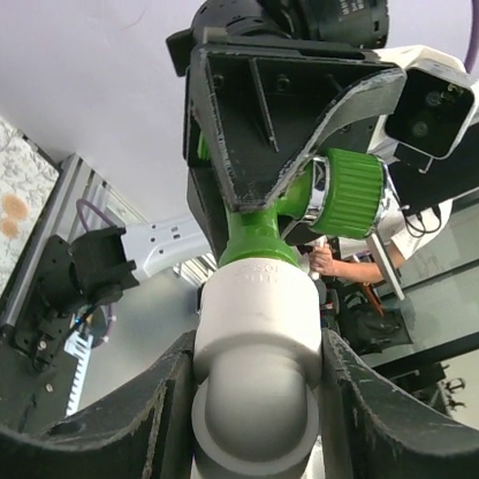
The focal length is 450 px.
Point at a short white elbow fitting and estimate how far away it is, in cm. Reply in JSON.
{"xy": [257, 340], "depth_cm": 11.9}
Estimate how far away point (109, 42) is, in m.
0.672
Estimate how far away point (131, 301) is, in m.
0.784
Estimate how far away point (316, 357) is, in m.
0.119
